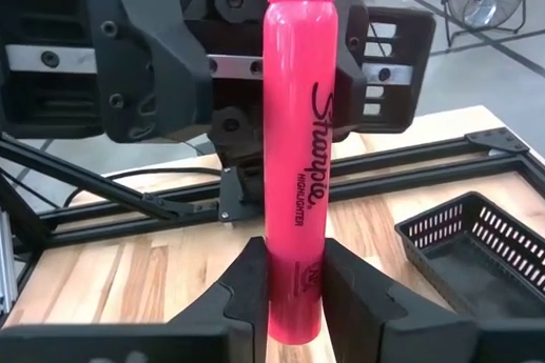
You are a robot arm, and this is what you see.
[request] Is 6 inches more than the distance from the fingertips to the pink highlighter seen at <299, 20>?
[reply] yes
